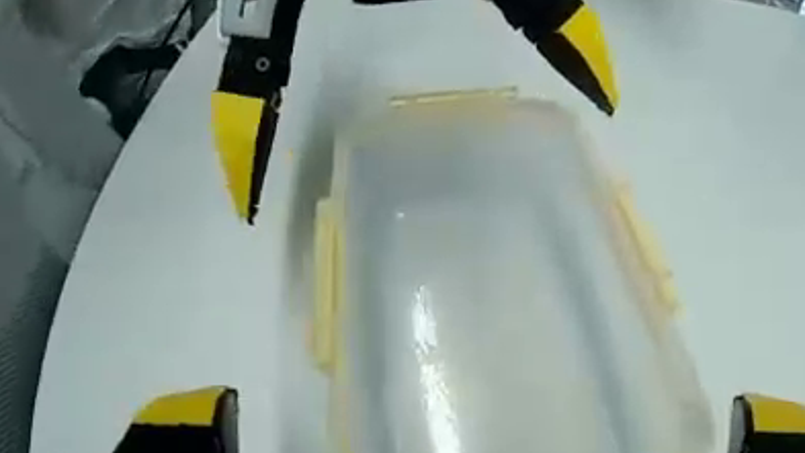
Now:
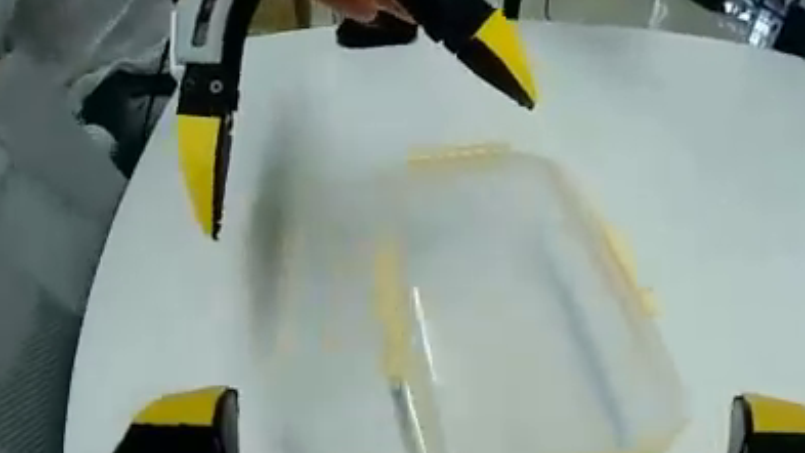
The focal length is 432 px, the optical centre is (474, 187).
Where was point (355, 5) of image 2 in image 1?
moved
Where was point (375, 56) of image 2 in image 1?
[392, 11]
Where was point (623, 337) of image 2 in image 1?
[642, 327]
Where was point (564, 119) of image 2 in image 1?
hidden
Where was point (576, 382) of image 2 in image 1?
[579, 379]
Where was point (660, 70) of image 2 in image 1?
[701, 32]
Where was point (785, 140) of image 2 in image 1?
out of view
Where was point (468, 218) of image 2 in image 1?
[470, 180]
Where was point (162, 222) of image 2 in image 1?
[151, 183]
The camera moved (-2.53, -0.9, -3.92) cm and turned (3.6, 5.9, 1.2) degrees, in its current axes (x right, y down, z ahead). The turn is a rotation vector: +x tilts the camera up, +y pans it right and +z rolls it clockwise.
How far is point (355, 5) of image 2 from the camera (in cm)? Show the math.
Match in image 1: it moved, so can't triangulate
Depth ≈ 22.7 cm
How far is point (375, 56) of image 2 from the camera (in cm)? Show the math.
Match in image 1: (392, 11)
Lens distortion: too large to triangulate
Depth ≈ 47.9 cm
